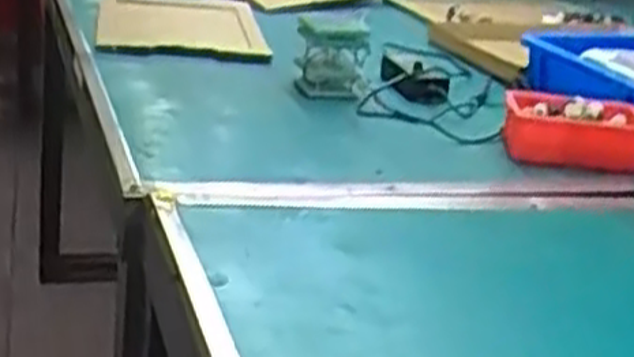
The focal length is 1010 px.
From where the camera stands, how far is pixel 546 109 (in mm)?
1192

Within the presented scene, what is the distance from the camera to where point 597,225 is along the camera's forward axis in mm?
1000

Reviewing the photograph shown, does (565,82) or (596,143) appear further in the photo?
(565,82)

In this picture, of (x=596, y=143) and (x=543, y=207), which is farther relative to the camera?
(x=596, y=143)

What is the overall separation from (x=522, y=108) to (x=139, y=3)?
0.79 m

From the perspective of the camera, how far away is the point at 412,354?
0.71 m

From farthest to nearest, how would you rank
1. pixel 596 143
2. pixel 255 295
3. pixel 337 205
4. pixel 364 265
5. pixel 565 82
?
pixel 565 82, pixel 596 143, pixel 337 205, pixel 364 265, pixel 255 295

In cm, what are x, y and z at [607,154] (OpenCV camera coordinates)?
(32.7, -2.7, 117.1)

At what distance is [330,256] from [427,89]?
0.62m

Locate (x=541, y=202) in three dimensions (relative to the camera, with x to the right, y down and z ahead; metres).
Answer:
(0.231, 0.025, 1.061)

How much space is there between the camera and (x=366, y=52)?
143.7 centimetres

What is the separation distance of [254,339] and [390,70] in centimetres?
88.5

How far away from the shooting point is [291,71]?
4.909 feet

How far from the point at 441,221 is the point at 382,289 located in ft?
0.62

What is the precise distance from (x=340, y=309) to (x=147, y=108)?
0.60 metres

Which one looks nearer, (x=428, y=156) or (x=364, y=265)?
(x=364, y=265)

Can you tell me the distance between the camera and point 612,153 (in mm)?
1171

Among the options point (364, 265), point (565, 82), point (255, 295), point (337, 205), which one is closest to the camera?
point (255, 295)

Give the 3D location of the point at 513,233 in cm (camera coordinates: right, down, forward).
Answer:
(18.4, 5.2, 96.5)

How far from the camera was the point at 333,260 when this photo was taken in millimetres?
837

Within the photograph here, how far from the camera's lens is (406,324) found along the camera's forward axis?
29.82 inches

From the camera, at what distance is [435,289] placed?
810 mm

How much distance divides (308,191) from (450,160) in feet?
1.06
